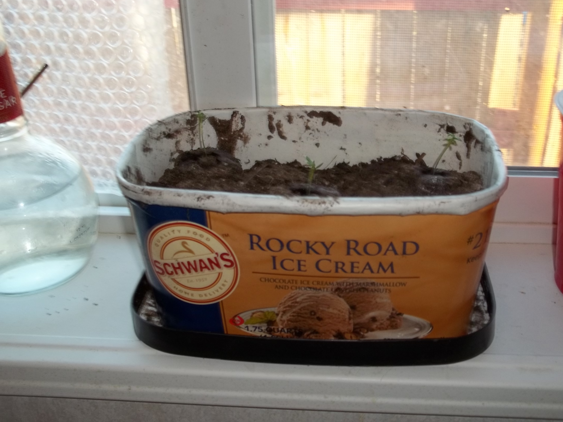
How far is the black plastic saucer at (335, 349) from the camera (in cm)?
35.6
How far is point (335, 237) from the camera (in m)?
0.289
